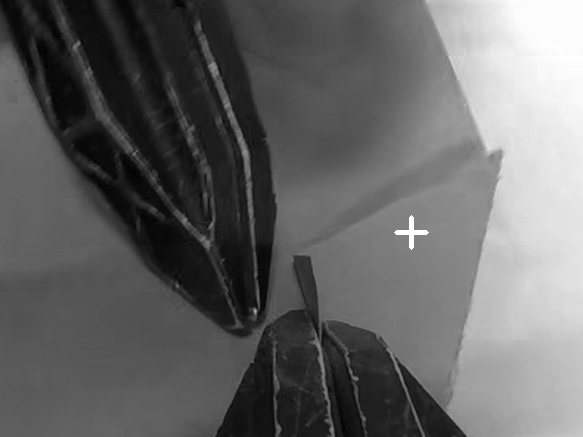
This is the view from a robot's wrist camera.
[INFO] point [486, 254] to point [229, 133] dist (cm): 6.6
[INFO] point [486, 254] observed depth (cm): 12.5
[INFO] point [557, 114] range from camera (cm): 16.2
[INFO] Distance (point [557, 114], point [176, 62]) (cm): 11.8
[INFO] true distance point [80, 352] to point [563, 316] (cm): 10.1
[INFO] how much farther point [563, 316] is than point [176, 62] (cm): 4.2
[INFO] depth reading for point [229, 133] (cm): 9.0
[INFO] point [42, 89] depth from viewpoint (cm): 8.9
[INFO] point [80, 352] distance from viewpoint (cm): 9.2
